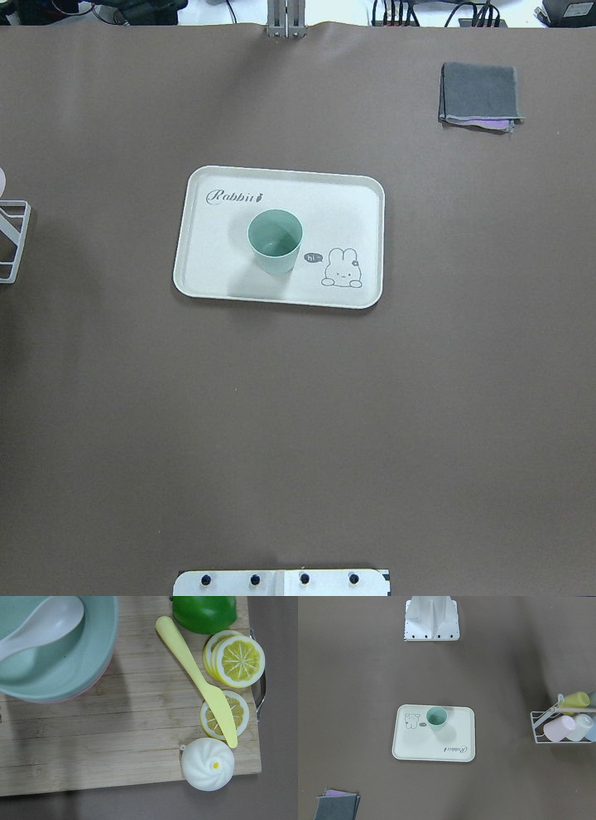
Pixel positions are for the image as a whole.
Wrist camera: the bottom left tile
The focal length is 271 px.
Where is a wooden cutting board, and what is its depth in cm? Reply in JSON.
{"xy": [84, 749], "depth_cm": 31.8}
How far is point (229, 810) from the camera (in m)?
0.338
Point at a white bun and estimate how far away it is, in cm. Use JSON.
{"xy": [207, 763], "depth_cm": 28.7}
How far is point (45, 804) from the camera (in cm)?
32.8
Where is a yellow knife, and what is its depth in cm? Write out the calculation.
Position in the image: (195, 678)
Edges: (161, 616), (236, 735)
Apparent size = √((236 - 161)² + (735 - 616)²) = 141 px
Actual size ≈ 16.3 cm
Distance = focal length × actual size / apparent size = 271 × 16.3 / 141 = 31.3 cm
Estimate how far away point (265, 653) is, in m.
0.339
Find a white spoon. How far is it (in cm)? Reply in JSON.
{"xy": [7, 645], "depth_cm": 22.4}
